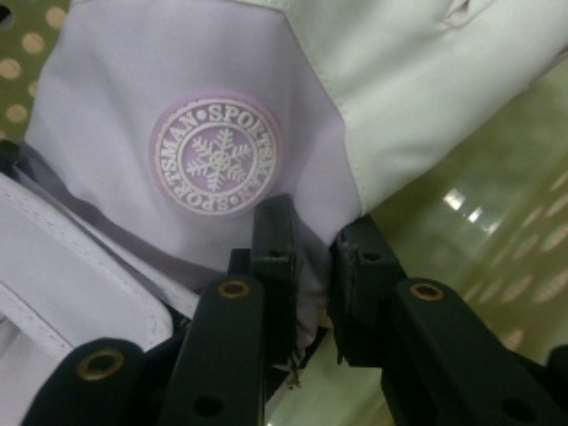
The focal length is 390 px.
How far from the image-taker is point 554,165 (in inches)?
5.65

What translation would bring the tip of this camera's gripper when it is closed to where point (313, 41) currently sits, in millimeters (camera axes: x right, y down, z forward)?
(2, -43, -31)

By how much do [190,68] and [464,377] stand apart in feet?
0.243

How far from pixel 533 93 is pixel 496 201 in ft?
0.153

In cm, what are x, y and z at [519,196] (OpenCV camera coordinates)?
(8.6, -0.6, 14.3)

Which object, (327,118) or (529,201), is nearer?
(327,118)

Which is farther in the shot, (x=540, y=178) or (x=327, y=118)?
(x=540, y=178)

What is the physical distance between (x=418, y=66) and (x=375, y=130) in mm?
15

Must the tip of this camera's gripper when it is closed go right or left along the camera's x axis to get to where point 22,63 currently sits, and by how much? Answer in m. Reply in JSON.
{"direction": "left", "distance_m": 0.118}

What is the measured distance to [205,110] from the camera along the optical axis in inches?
3.21

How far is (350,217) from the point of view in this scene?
0.308 ft

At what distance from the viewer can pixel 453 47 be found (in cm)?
7.9

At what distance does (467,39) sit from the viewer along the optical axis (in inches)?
3.09

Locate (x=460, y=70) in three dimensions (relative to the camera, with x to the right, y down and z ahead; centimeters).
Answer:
(3.6, -2.9, 8.0)

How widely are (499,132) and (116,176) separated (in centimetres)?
13.8

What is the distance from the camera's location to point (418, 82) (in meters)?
0.081

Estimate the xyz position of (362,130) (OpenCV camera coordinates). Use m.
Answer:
(0.017, -0.018, 0.085)

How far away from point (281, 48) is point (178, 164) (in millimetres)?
33

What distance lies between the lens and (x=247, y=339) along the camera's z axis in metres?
0.056

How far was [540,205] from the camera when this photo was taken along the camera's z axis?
0.139 m

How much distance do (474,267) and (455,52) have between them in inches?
3.40

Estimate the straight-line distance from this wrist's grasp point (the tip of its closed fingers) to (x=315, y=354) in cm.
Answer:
5.3

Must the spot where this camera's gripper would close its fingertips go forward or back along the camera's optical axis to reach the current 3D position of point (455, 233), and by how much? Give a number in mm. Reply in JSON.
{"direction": "forward", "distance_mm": 31}

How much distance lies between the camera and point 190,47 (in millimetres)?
80
